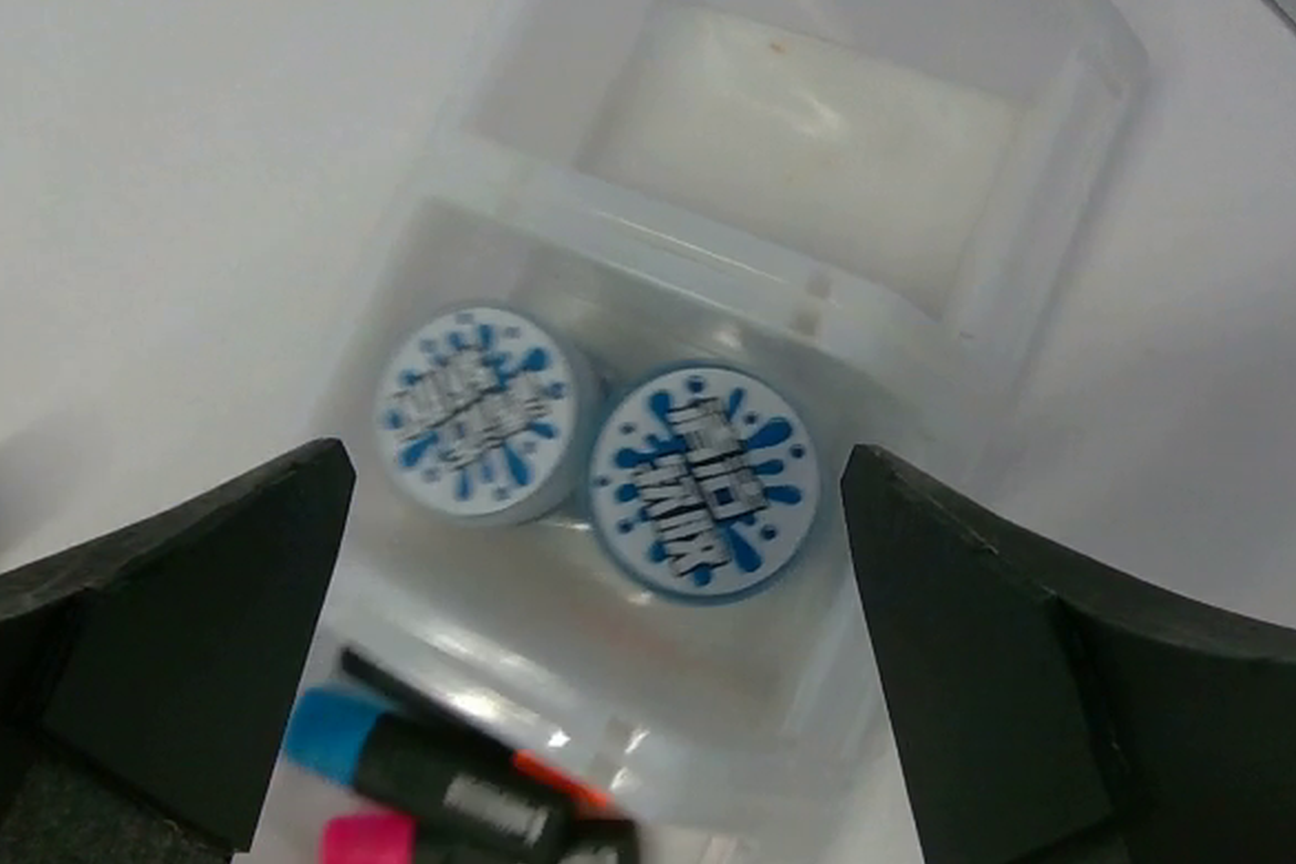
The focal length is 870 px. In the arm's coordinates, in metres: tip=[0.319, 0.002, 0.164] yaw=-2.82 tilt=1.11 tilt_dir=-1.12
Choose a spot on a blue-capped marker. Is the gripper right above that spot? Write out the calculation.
Blue-capped marker: at (421, 770)
Where the gripper would land: (682, 492)
Gap right in the picture ≈ -0.095 m
Gap up in the picture ≈ -0.083 m
Picture right, in the arm's axes = (cos(yaw), sin(yaw)) = (cos(-2.82), sin(-2.82)) = (-0.949, -0.316)
Picture up, in the arm's axes = (-sin(yaw), cos(yaw)) = (0.316, -0.949)
Move = gap right × picture right + gap up × picture up = -0.095 × (-0.949, -0.316) + (-0.083) × (0.316, -0.949) = (0.064, 0.109) m
Goal = tip + move = (0.319, 0.002) + (0.064, 0.109) = (0.383, 0.111) m
Distance to move = √(0.064² + 0.109²) = 0.126 m
Lined up (within 0.02 m)? 0.126 ≥ 0.02, so no
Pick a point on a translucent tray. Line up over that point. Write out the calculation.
Translucent tray: at (786, 118)
Where the gripper would land: (682, 492)
Gap right in the picture ≈ 0.025 m
Gap up in the picture ≈ 0.138 m
Picture right, in the arm's axes = (cos(yaw), sin(yaw)) = (cos(-2.82), sin(-2.82)) = (-0.949, -0.316)
Picture up, in the arm's axes = (-sin(yaw), cos(yaw)) = (0.316, -0.949)
Move = gap right × picture right + gap up × picture up = 0.025 × (-0.949, -0.316) + 0.138 × (0.316, -0.949) = (0.020, -0.139) m
Goal = tip + move = (0.319, 0.002) + (0.020, -0.139) = (0.339, -0.137) m
Distance to move = √(0.020² + (-0.139)²) = 0.140 m
Lined up already (within 0.02 m)? 0.140 ≥ 0.02, so no
